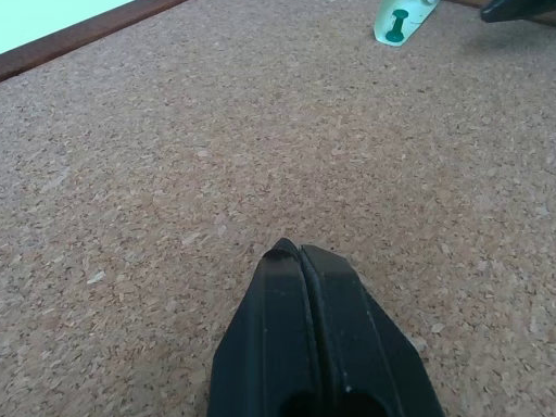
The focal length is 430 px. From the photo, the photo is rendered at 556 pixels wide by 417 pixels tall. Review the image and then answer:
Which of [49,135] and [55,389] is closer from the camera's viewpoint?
[55,389]

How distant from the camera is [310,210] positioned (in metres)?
0.126

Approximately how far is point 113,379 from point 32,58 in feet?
0.526

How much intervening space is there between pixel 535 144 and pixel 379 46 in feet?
0.279

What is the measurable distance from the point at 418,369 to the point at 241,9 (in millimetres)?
216

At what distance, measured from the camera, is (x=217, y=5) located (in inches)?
9.11

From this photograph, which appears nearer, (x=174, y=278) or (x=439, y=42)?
(x=174, y=278)

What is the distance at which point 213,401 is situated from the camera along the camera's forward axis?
6.4cm

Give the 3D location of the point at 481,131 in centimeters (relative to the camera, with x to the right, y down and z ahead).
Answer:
(7.4, -2.8, 15.5)

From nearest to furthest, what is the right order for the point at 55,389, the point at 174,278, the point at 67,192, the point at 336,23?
1. the point at 55,389
2. the point at 174,278
3. the point at 67,192
4. the point at 336,23

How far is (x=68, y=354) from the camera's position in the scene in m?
0.094

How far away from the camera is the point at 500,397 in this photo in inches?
3.54

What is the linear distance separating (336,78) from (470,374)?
126 millimetres

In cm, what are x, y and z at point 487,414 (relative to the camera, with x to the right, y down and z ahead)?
(4.4, 4.3, 8.7)

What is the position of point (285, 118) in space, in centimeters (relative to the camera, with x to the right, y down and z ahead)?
(0.3, -3.3, 15.8)

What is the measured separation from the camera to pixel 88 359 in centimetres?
9.3

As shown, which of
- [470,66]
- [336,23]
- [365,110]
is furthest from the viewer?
[336,23]

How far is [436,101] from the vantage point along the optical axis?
16.8 cm

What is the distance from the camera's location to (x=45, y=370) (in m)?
0.091

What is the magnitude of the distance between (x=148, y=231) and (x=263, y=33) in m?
0.132

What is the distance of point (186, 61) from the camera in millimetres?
188

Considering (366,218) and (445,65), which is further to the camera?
(445,65)

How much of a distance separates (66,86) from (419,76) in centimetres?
14.7
